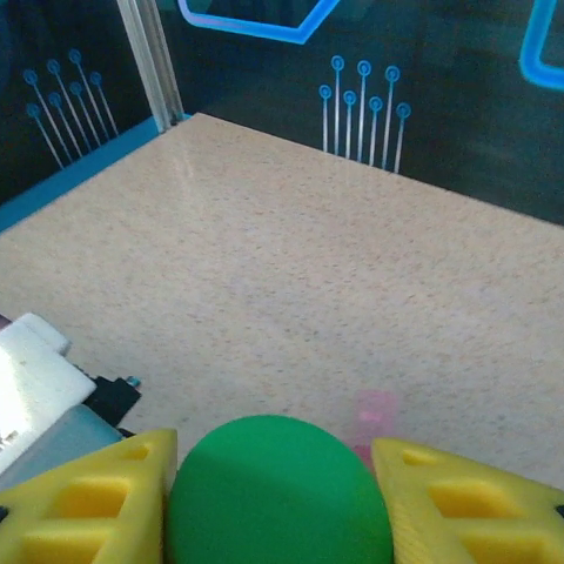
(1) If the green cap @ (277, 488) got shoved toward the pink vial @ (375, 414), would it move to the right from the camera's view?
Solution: yes
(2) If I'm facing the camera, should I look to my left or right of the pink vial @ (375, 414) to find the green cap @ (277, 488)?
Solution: right
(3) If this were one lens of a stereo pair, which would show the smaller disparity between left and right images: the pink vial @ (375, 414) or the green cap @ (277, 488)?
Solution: the pink vial
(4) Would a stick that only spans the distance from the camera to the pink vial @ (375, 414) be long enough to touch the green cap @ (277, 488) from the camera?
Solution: yes
